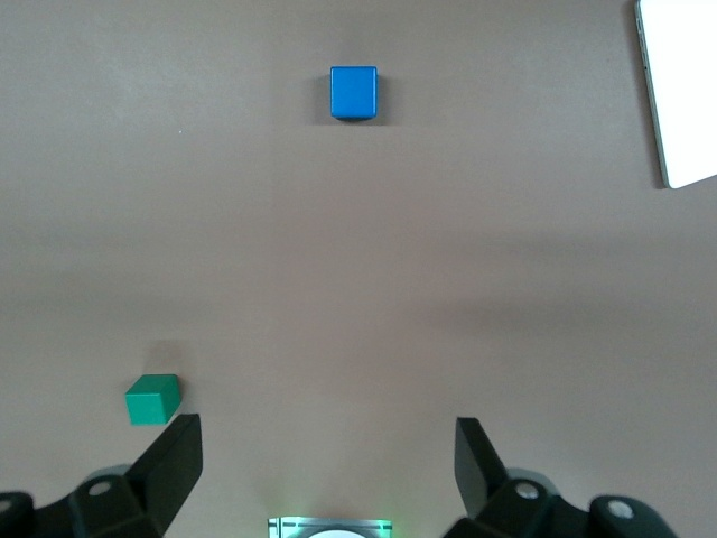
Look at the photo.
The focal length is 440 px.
How wide is the blue cube @ (355, 93) where the fingers would close on it? In mm, please. No need to be exact. Format: JSON

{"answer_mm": 51}

Find the distance between the green cube @ (154, 399) and the camera. In mm, please. No need to be exact. Format: JSON

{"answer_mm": 567}

Could you tell me the width of the green cube @ (154, 399)? In mm, please. No need to be exact. Format: JSON

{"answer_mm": 70}

Distance of the white board from the lens? In mm, please. No need to be exact. Format: JSON

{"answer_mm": 497}

Can you measure the blue cube @ (355, 93) to the green cube @ (154, 399)? In mm, please. No need to be exact. Format: JSON

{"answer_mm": 459}

